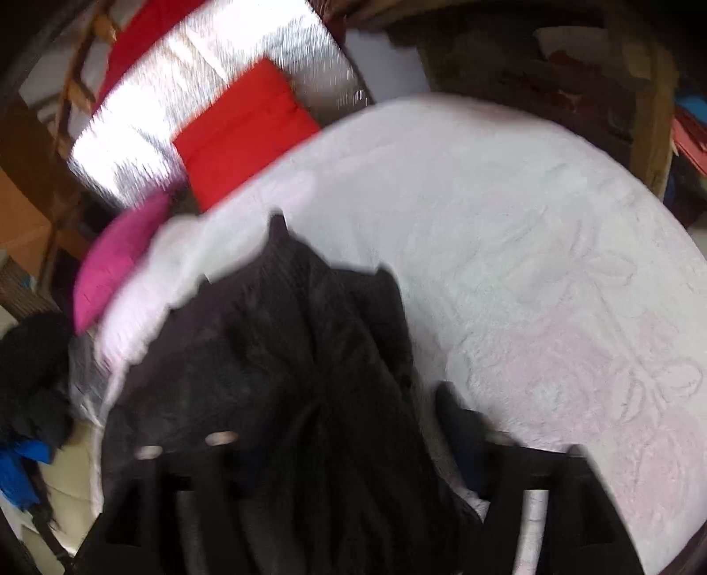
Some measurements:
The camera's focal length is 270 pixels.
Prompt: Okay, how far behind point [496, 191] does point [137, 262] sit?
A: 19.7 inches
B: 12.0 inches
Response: B: 12.0 inches

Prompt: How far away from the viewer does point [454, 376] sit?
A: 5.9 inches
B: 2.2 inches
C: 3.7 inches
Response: A: 5.9 inches

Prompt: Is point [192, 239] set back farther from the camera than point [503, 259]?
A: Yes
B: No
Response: A: Yes

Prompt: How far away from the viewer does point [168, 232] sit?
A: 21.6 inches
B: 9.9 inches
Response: A: 21.6 inches

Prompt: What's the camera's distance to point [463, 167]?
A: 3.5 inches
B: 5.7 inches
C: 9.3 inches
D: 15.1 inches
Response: C: 9.3 inches

